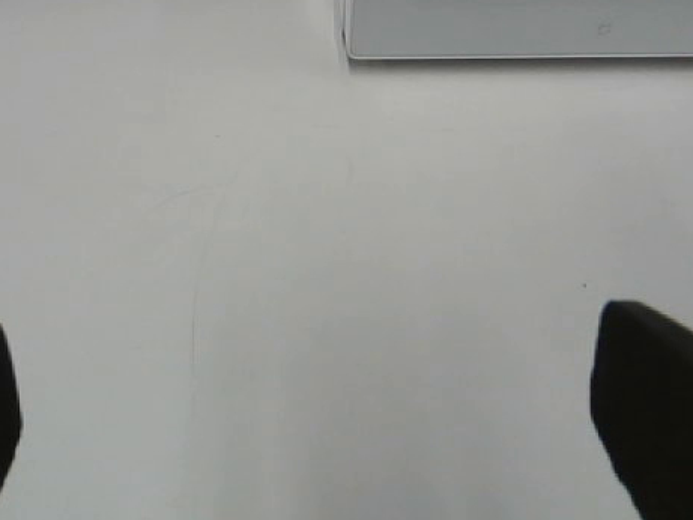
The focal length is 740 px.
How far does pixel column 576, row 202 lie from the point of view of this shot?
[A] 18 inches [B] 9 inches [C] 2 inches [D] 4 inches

[A]

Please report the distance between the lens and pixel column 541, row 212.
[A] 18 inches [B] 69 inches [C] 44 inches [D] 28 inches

[A]

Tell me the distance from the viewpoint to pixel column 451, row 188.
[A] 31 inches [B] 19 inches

[B]

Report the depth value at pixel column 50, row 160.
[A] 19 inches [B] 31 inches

[A]

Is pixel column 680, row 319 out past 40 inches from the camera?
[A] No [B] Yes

[A]

